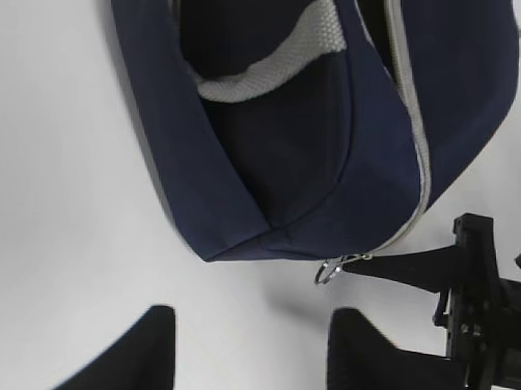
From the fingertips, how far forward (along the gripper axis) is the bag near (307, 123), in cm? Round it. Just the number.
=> 10
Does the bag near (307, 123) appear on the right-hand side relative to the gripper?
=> Yes
